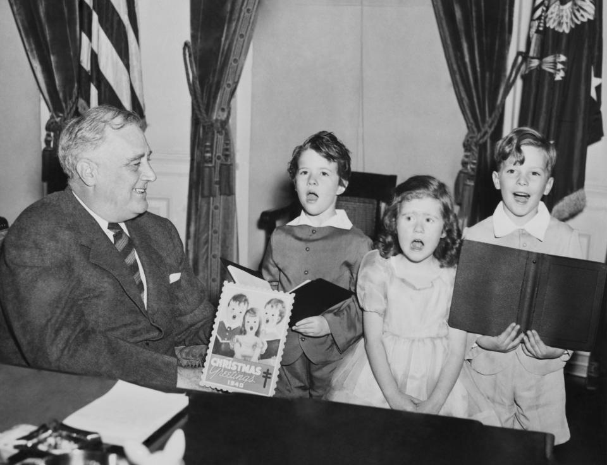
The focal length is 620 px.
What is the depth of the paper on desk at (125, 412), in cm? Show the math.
Opposite edges: (62, 422), (188, 398)
Physical size ≈ 30.2 cm
Apparent size = √((188 - 62)² + (422 - 398)²) = 128 px
Distance from the camera = focal length × physical size / apparent size = 620 × 30.2 / 128 = 146.3 cm
